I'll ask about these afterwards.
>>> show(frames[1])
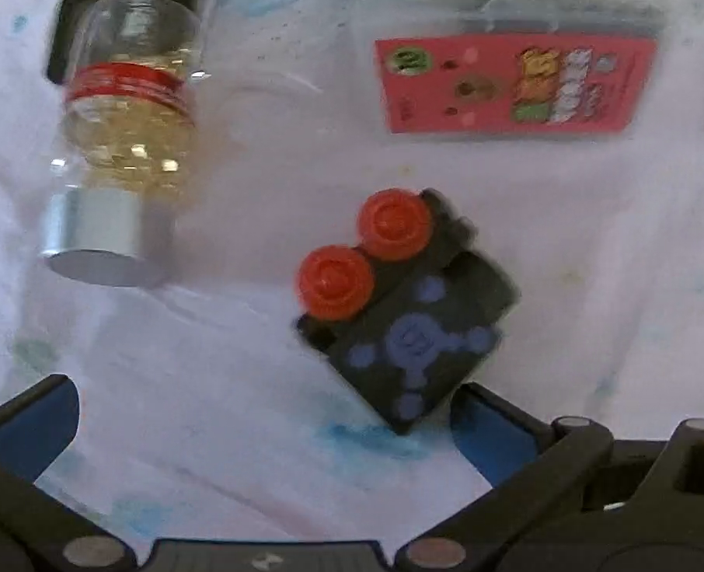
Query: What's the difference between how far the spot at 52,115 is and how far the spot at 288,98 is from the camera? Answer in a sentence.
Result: Taking the spot at 288,98 as the reference, the spot at 52,115 is farther away by 5.2 centimeters.
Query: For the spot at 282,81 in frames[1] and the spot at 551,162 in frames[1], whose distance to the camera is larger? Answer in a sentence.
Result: Between the spot at 282,81 in frames[1] and the spot at 551,162 in frames[1], the one lying at greater depth is the spot at 551,162 in frames[1].
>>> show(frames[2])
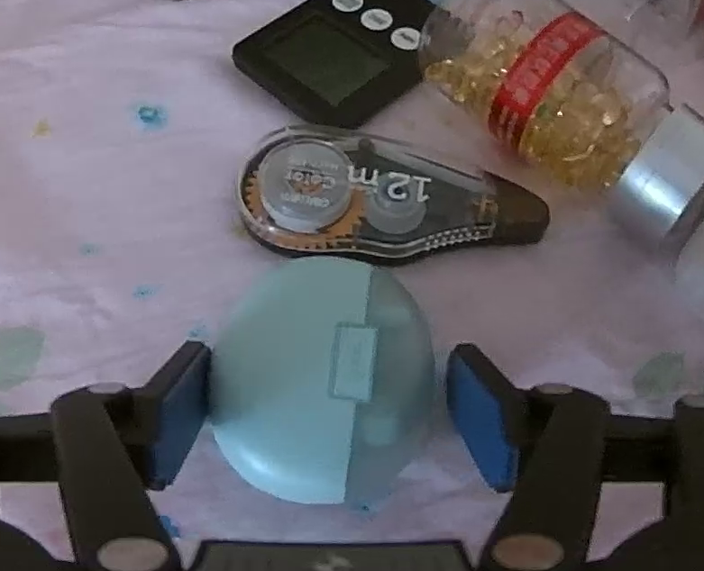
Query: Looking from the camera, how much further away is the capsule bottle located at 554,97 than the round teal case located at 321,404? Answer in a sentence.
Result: Relative to the round teal case located at 321,404, the capsule bottle located at 554,97 is further back by 2.9 centimeters.
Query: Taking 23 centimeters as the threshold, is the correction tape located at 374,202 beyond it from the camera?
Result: no
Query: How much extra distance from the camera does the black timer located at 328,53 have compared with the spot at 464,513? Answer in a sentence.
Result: The range offset of the black timer located at 328,53 beyond the spot at 464,513 is 6.0 centimeters.
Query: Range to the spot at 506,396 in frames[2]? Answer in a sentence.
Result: The estimated depth of the spot at 506,396 in frames[2] from the camera is 11.2 centimeters.
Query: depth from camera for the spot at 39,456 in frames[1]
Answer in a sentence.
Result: From the lens, the spot at 39,456 in frames[1] is about 10.1 centimeters away.
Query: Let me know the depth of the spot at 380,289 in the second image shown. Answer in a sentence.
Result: Relative to the camera, the spot at 380,289 in the second image shown sits at a depth of 15.1 centimeters.
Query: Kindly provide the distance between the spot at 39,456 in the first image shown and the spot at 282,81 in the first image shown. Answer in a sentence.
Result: As the crow flies, the spot at 39,456 in the first image shown to the spot at 282,81 in the first image shown is 11.0 centimeters.
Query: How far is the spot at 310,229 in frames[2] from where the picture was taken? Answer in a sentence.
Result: The spot at 310,229 in frames[2] is at a depth of 17.8 centimeters.
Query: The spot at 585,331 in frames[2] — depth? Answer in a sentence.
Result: The image puts the spot at 585,331 in frames[2] at a depth of 17.2 centimeters.
